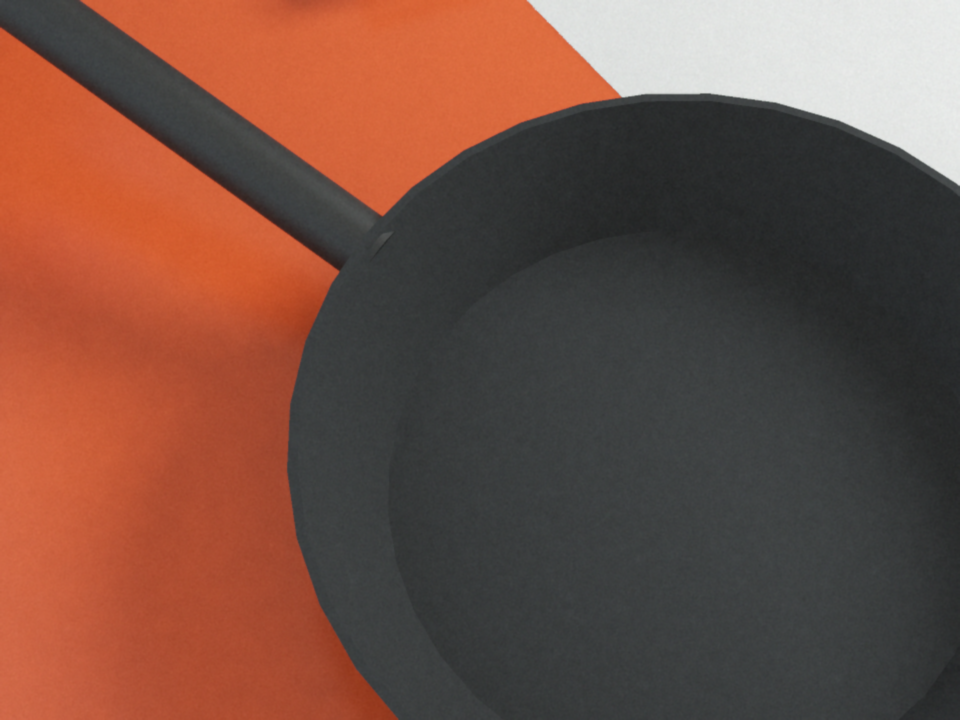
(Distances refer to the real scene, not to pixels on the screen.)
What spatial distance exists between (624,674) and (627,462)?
68 mm

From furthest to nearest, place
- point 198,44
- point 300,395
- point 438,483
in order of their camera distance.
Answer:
point 198,44 > point 438,483 > point 300,395

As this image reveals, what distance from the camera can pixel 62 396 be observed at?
54.7 cm

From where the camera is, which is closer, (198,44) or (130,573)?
(130,573)

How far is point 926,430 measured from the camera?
53.6 cm

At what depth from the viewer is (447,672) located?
1.631 ft

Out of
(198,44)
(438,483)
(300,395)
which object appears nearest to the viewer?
(300,395)

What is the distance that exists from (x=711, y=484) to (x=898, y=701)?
8.5 centimetres

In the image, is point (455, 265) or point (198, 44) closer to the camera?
point (455, 265)

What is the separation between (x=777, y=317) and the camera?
1.819 ft

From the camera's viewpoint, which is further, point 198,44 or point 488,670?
point 198,44

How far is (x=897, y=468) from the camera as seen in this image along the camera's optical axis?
1.740ft

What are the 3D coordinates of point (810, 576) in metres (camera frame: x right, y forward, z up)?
(0.100, 0.514, -0.066)

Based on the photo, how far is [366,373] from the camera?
1.720 feet

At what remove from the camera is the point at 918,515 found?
0.523 m

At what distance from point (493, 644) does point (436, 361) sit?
0.096 metres

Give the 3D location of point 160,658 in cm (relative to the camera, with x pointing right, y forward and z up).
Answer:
(-9.5, 50.8, -8.9)

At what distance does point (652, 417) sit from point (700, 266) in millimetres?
58

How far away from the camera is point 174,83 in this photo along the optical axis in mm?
530

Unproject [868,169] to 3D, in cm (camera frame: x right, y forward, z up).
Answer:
(12.4, 54.0, 6.1)

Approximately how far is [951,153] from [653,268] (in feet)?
0.381

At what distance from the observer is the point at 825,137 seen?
0.541 m

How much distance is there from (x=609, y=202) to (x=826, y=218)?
71mm
